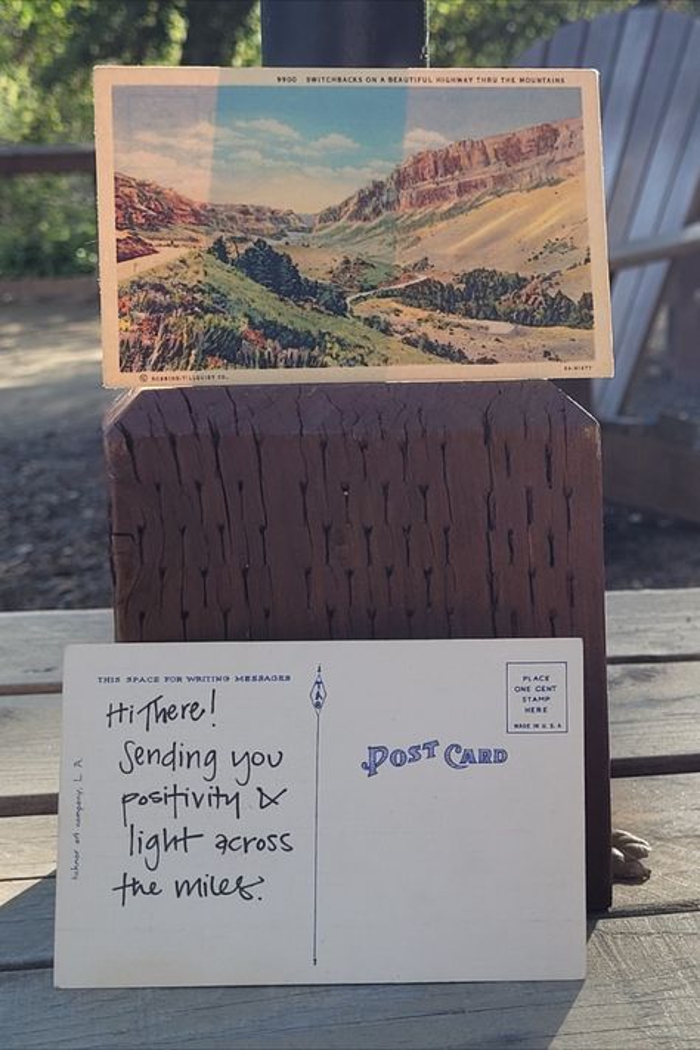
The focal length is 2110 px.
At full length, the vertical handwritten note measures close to 13.9 centimeters.
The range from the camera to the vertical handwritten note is 56.6 centimeters.
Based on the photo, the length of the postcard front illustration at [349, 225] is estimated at 13.7 centimeters.
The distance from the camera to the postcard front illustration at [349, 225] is 57.5 centimeters.
